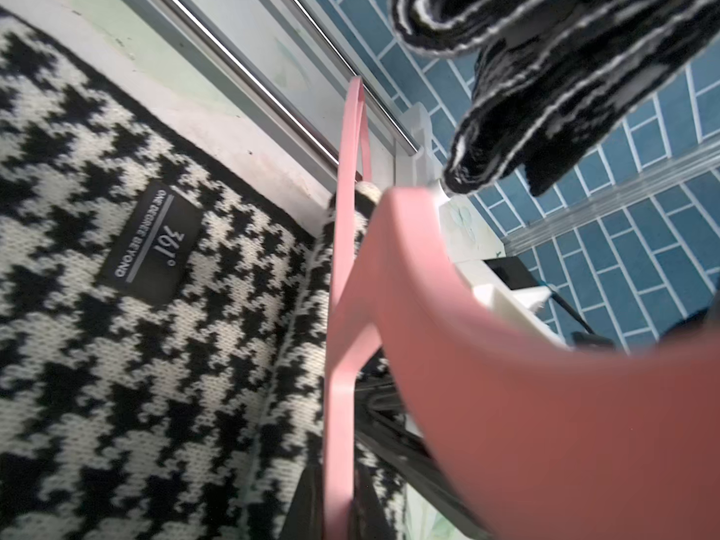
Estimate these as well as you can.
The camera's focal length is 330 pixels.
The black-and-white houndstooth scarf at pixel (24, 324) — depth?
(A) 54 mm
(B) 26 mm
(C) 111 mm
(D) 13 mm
C
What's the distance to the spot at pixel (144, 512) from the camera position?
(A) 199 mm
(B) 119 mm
B
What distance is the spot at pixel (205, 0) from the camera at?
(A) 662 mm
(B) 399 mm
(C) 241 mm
C
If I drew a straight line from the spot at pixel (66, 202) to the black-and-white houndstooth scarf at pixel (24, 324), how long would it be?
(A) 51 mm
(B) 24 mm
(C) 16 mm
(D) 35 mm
A
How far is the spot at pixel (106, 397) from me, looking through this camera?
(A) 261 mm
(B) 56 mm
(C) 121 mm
C
